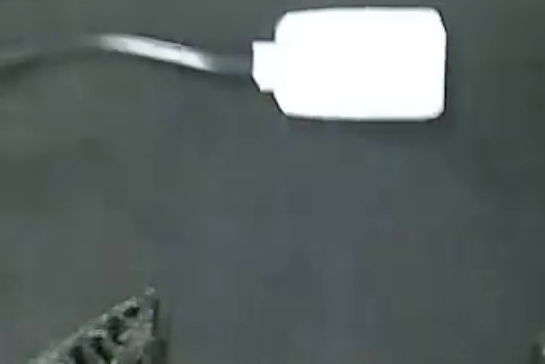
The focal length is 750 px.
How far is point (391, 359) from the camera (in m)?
0.255
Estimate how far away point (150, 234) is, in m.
0.247
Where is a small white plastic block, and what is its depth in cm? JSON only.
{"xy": [359, 65], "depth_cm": 22.4}
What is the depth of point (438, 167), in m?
0.249
